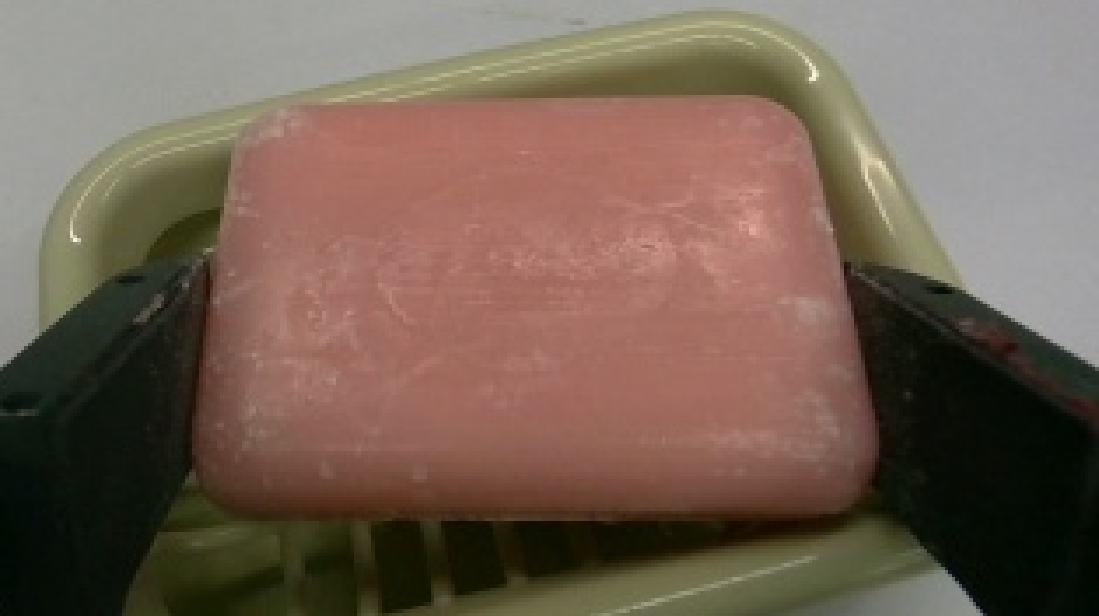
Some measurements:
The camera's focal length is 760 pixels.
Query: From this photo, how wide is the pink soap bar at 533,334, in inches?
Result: about 1.8 in
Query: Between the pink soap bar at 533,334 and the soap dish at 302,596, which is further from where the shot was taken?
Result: the soap dish
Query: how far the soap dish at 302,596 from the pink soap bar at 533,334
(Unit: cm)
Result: about 5.3 cm
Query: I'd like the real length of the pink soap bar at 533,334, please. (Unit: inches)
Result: about 2.7 in
